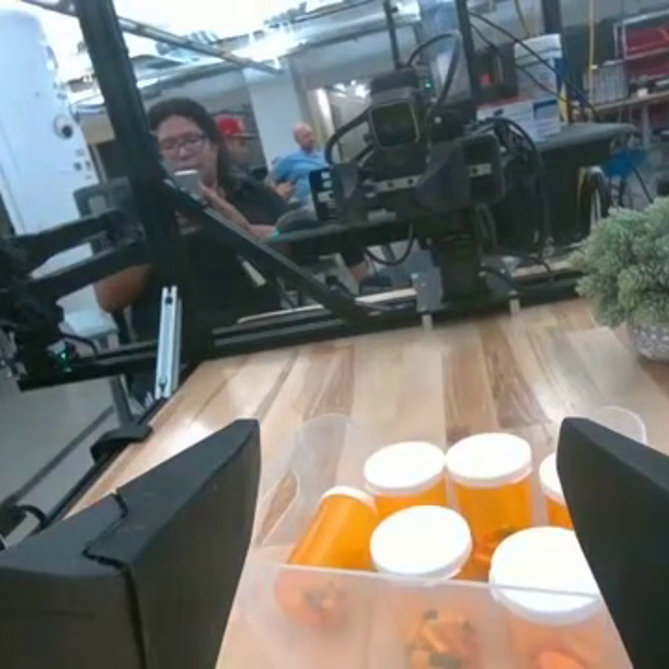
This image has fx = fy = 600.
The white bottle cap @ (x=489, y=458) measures 4 centimetres across.
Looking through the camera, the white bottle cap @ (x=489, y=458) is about 32 centimetres away.
